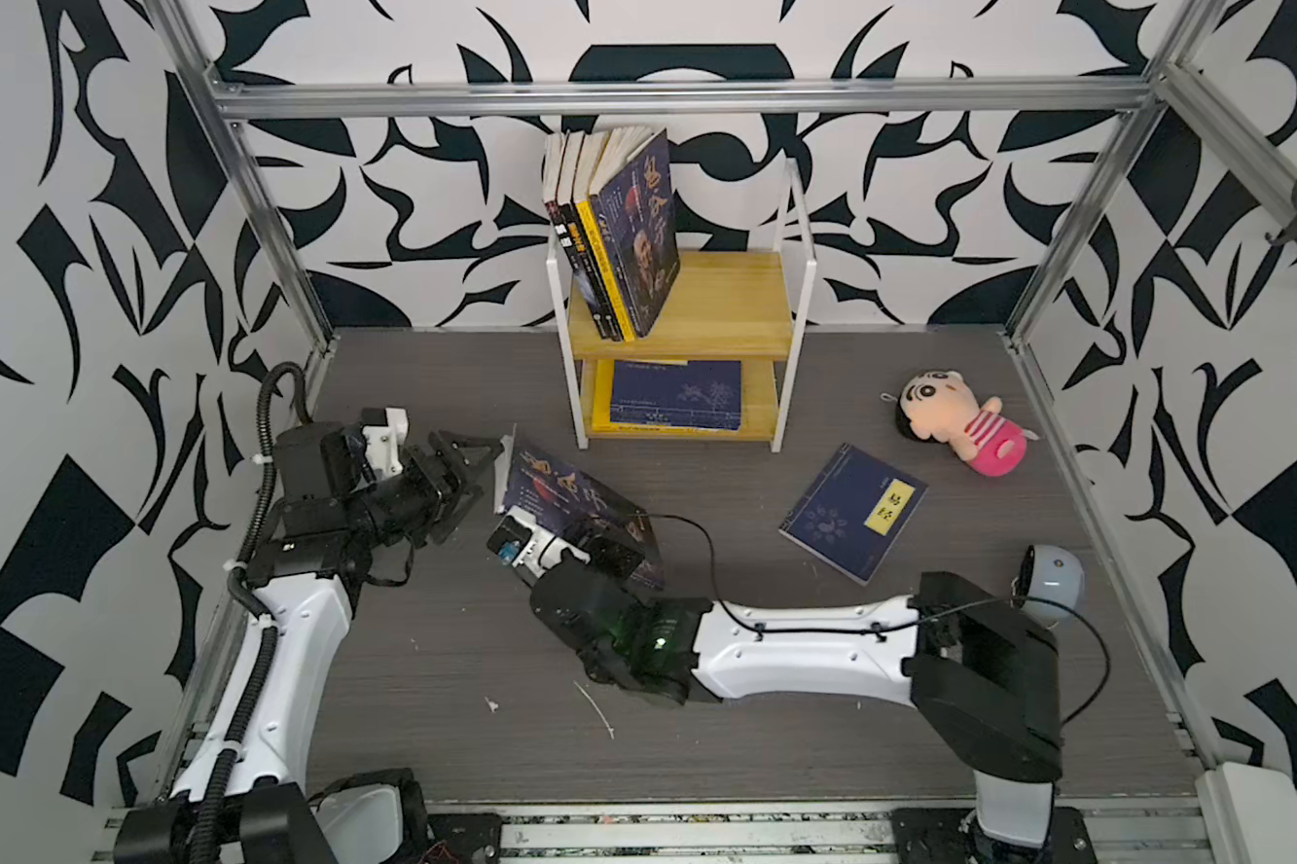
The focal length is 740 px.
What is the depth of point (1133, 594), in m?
1.00
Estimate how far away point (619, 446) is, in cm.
108.5
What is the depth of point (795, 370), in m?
0.94
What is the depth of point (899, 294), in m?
1.25
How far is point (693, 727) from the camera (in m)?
0.84
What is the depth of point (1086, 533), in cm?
101.5
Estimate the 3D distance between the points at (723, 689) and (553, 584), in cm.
16.1
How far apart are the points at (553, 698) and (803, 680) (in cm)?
41.5
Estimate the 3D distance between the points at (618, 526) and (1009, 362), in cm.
78.5
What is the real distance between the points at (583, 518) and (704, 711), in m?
0.28
